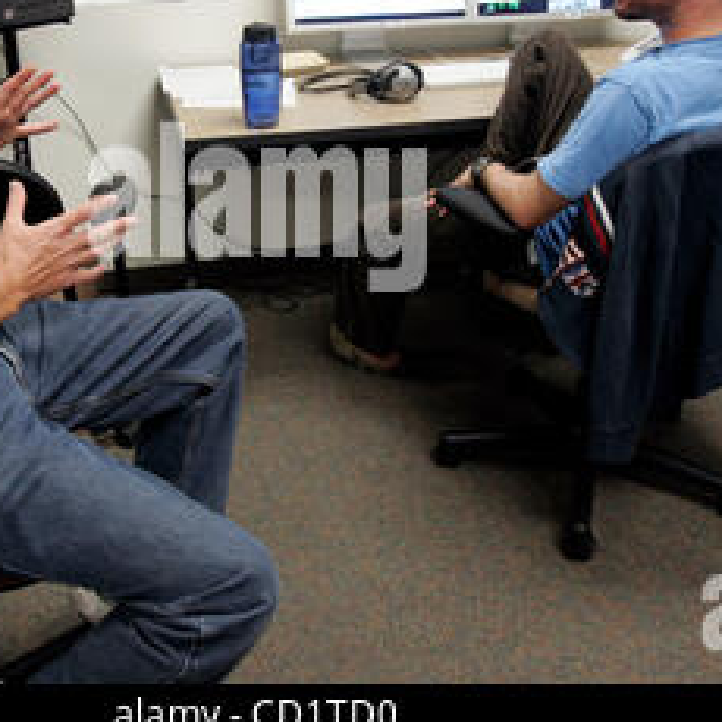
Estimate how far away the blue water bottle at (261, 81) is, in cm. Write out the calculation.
Edge pixels: (258, 22), (263, 128)
Real size ≈ 23.4 cm
Size in pixels = √((263 - 258)² + (128 - 22)²) = 106 px
Focal length ≈ 900 px
Depth = focal length · real size / size in pixels = 900 · 23.4 / 106 = 198.7 cm
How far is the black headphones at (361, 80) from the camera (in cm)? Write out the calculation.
Edge pixels: (298, 81), (425, 81)
Real size ≈ 31.6 cm
Size in pixels = 425 - 298 = 127 px
Depth = focal length · real size / size in pixels = 900 · 31.6 / 127 = 223.9 cm
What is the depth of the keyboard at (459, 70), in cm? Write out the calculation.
Edge pixels: (422, 74), (508, 68)
Real size ≈ 23.9 cm
Size in pixels = √((508 - 422)² + (74 - 68)²) = 86 px
Depth = focal length · real size / size in pixels = 900 · 23.9 / 86 = 250.1 cm
